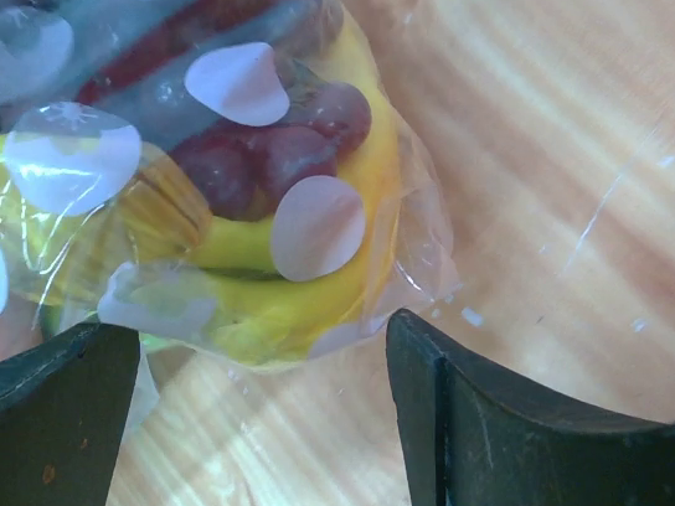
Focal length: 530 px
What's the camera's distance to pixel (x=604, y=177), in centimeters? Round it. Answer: It's 20 centimeters away.
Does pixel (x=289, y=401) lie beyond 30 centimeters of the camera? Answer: Nope
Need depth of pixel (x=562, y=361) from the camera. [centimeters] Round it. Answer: Looks like 20 centimeters.
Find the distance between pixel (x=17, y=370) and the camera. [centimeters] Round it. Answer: Roughly 9 centimeters.
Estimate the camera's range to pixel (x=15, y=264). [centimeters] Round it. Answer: Depth: 10 centimeters.
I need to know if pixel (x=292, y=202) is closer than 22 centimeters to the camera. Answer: Yep
